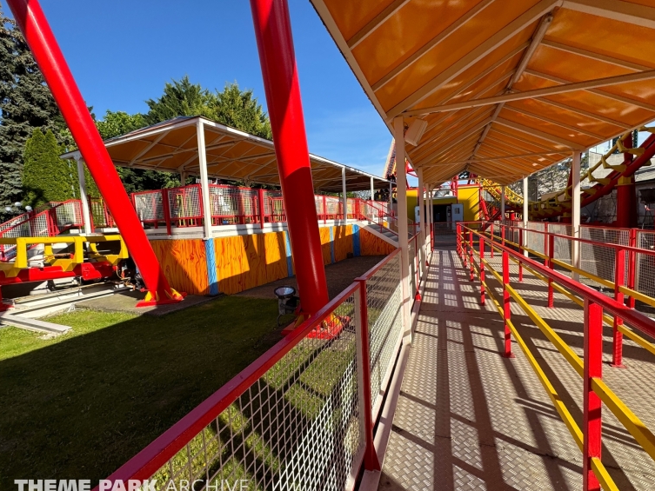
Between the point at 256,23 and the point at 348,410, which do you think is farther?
the point at 256,23

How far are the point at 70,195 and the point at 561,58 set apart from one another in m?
27.4

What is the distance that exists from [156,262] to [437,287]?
671cm

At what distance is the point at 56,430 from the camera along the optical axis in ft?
10.2

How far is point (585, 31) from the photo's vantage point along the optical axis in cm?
334

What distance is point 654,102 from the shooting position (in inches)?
175

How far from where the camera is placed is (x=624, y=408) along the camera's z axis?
1180 mm

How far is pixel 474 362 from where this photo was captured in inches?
143

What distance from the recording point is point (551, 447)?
7.42ft

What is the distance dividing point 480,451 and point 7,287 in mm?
14137

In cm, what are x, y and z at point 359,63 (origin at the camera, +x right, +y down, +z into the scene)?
(30, -166, 288)

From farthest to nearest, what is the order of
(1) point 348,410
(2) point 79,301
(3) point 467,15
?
1. (2) point 79,301
2. (3) point 467,15
3. (1) point 348,410

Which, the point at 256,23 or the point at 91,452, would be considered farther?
the point at 256,23

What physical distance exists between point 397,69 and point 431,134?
9.98 feet

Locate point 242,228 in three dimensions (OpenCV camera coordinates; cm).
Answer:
(-261, -51, 973)

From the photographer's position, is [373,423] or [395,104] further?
[395,104]

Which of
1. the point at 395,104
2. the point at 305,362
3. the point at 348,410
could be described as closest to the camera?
the point at 305,362

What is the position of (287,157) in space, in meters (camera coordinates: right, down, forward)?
(-0.56, -1.24, 4.45)

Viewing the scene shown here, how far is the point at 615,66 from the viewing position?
12.6ft

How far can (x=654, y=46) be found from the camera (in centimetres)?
328

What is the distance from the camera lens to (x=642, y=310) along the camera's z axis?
516 cm

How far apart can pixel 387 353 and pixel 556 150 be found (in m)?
7.06

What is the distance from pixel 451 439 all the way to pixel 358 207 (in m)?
16.1
